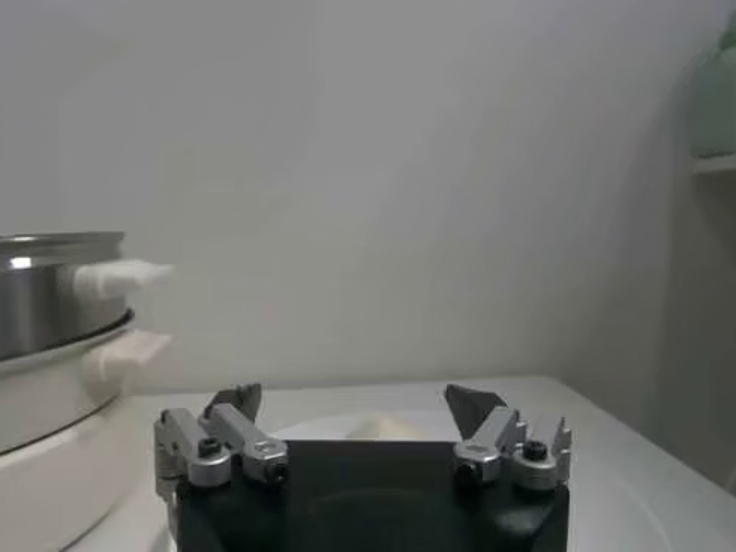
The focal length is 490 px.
Operator: Let me know the depth of pixel <417, 156>. (Unit: mm)
Robot: 655 mm.
Operator: Let me know the depth of pixel <53, 110>. (Unit: mm)
Robot: 563 mm.
Operator: Let me know the depth of pixel <293, 417>. (Unit: mm)
Robot: 557 mm.
Operator: Let me know the depth of pixel <552, 278>. (Unit: mm)
Robot: 706 mm.
Operator: Let me know the depth of pixel <630, 359>. (Unit: mm)
Robot: 741 mm.
